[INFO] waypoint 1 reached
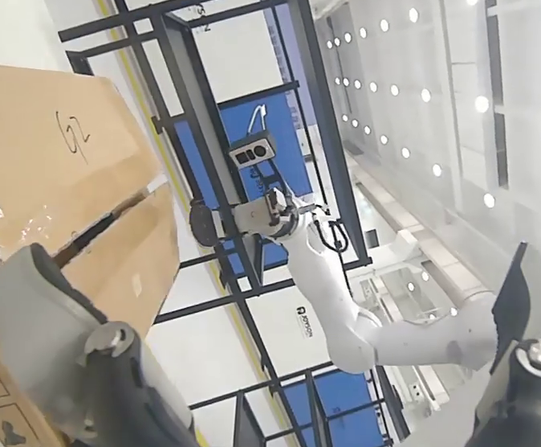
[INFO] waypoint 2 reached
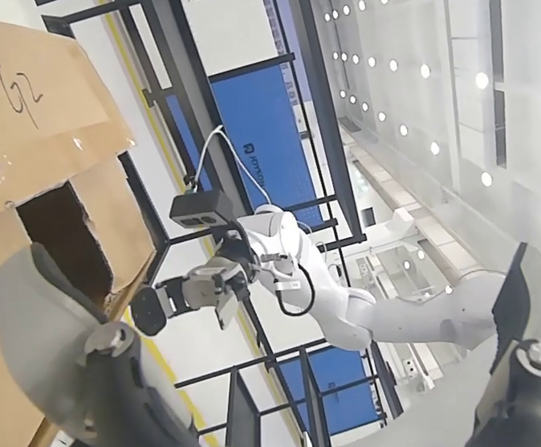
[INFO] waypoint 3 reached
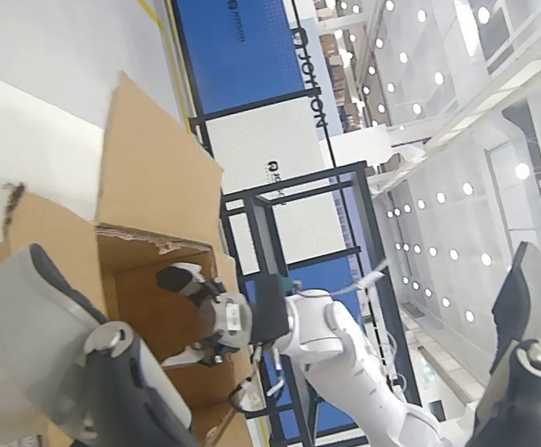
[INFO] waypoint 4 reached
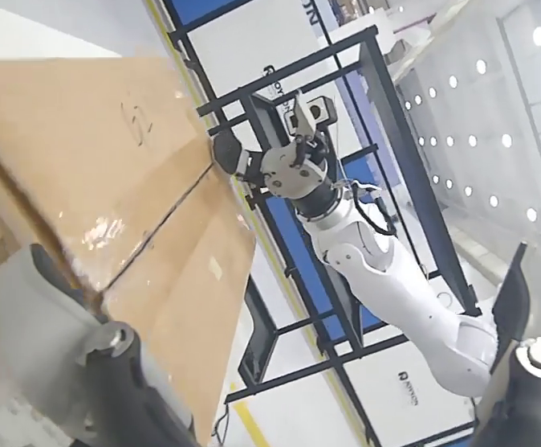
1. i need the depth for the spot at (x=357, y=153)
It's about 3.07 metres away.
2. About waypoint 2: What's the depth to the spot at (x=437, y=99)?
It's 5.82 metres away.
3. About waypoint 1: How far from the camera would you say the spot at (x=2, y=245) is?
Its depth is about 0.21 metres.
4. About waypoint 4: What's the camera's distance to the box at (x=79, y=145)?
Maybe 0.23 metres.
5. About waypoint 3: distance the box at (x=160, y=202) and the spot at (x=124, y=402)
It's about 0.35 metres.
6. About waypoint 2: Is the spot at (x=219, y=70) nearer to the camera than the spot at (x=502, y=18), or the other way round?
It's the spot at (x=219, y=70).
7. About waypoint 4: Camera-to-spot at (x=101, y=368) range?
It's roughly 0.08 metres from the lens.
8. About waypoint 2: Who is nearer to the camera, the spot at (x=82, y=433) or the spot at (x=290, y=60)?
The spot at (x=82, y=433), it seems.
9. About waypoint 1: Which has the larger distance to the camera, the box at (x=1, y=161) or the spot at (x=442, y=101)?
That's the spot at (x=442, y=101).
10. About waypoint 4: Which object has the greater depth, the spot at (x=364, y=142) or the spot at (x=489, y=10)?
My answer is the spot at (x=489, y=10).
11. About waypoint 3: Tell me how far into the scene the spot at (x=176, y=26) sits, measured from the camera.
Its depth is about 3.51 metres.
